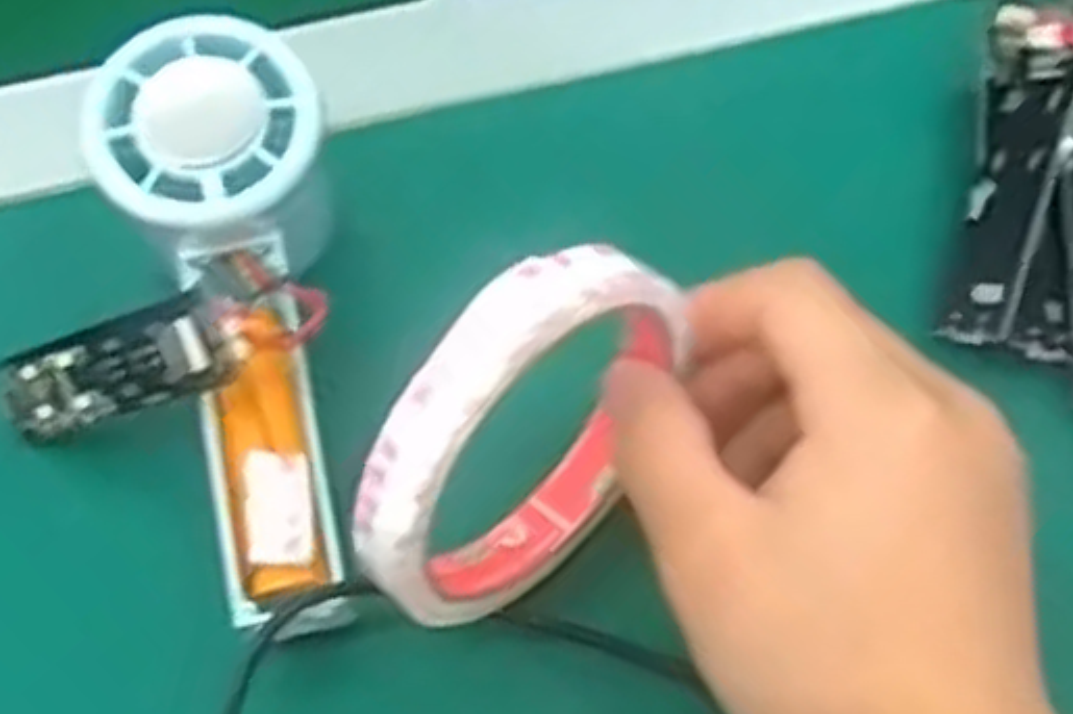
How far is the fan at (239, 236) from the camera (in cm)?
34.2
